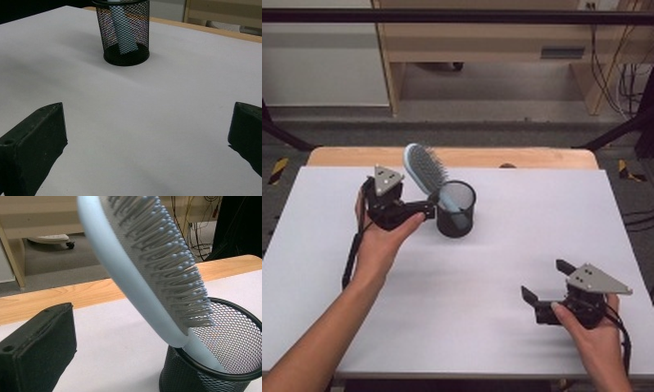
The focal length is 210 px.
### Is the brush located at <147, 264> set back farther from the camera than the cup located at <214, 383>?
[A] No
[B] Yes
[A]

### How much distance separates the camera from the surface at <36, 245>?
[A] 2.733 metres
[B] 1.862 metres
[B]

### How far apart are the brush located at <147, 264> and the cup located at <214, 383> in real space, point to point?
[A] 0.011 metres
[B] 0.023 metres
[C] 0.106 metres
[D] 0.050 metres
[C]

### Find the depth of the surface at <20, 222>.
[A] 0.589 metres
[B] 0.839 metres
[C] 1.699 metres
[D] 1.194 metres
[D]

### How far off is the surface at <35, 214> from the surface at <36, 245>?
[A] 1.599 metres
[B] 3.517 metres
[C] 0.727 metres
[C]

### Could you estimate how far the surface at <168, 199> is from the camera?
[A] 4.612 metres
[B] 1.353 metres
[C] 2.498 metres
[B]

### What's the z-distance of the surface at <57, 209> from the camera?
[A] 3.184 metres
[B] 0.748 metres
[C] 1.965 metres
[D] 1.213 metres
[D]

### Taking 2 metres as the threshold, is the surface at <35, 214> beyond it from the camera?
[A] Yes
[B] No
[B]

